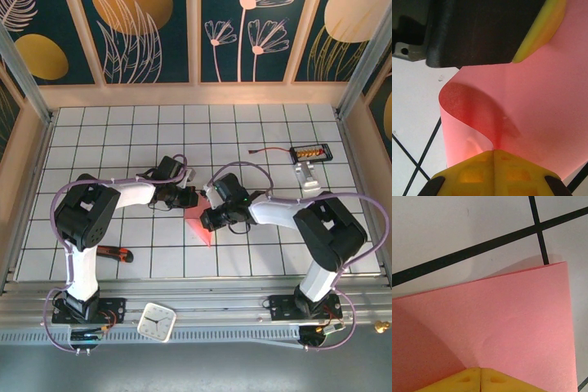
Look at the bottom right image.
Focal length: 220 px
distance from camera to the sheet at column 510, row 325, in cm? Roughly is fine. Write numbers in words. ten centimetres
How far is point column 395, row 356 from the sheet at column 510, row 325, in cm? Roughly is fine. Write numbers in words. five centimetres
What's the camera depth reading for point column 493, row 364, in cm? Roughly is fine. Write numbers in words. ten centimetres
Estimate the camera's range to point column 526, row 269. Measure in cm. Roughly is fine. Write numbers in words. eleven centimetres
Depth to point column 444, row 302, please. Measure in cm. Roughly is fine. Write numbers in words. eight centimetres
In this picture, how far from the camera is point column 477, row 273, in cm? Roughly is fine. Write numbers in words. nine centimetres
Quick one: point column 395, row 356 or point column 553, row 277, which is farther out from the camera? point column 553, row 277
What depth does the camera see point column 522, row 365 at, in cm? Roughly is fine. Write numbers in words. eleven centimetres
